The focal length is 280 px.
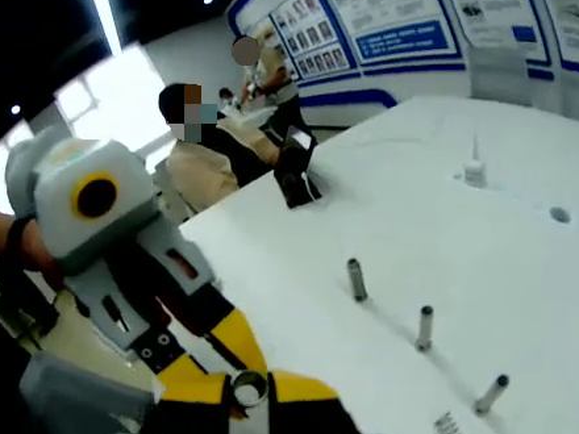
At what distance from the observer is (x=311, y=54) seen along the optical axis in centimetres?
292.7

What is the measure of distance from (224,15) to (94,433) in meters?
5.179

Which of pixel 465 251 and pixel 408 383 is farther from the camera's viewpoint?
pixel 465 251

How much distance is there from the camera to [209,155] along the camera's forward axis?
3.212 ft

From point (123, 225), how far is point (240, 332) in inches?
3.58

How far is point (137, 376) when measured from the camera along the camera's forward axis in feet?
3.957

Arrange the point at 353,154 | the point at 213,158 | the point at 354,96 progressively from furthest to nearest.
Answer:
the point at 354,96 > the point at 213,158 > the point at 353,154

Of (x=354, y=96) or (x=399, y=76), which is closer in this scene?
(x=399, y=76)

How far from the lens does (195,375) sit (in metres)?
0.112

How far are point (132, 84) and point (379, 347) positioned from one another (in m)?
4.562

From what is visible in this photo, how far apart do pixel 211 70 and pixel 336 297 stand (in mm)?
4544

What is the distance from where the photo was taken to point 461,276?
10.81 inches

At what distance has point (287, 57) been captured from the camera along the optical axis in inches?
130.07

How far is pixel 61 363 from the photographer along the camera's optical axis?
0.198m

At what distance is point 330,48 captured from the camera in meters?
2.616

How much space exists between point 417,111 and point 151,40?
14.182 ft

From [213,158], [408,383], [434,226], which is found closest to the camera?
[408,383]

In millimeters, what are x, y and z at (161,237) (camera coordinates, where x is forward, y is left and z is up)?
(156, 78, -12)

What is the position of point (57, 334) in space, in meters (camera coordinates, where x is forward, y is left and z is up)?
(1.824, 2.270, -1.133)

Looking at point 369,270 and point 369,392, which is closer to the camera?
point 369,392

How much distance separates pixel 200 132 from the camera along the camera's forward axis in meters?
0.977

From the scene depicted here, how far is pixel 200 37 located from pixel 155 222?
476.5 cm

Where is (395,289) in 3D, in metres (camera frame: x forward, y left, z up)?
(0.300, -0.126, -0.082)
